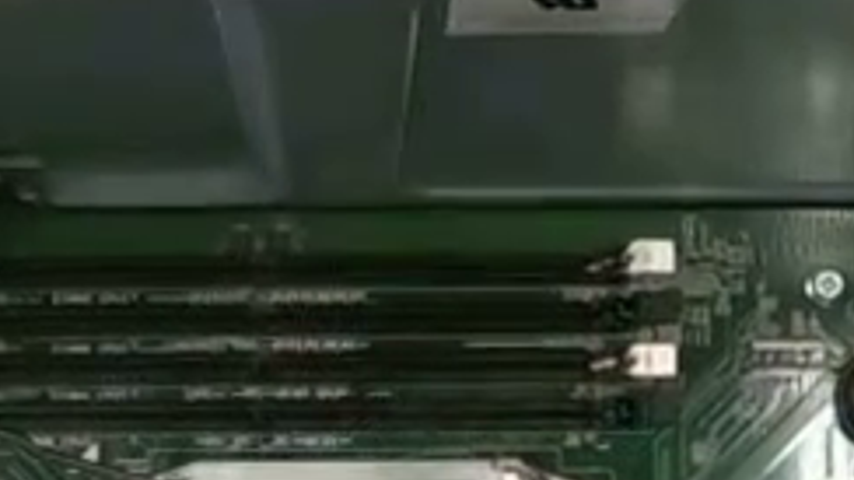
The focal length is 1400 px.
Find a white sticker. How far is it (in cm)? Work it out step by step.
Pixel: (516, 19)
Edges: (449, 10), (673, 10)
Apparent size = 673 − 449 = 224 px
Real size ≈ 3.0 cm
Depth = focal length × real size ÷ apparent size = 1400 × 3.0 ÷ 224 = 18.8 cm
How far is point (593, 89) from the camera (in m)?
0.219
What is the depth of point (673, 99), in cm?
22.4
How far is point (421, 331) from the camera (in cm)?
29.0
